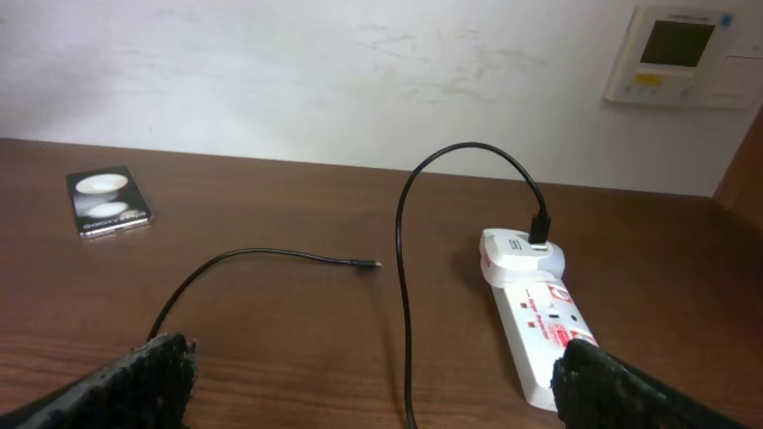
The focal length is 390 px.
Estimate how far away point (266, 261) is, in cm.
39.7
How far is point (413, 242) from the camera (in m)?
0.447
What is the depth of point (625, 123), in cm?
57.8
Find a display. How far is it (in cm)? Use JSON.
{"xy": [677, 58], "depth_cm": 52.0}
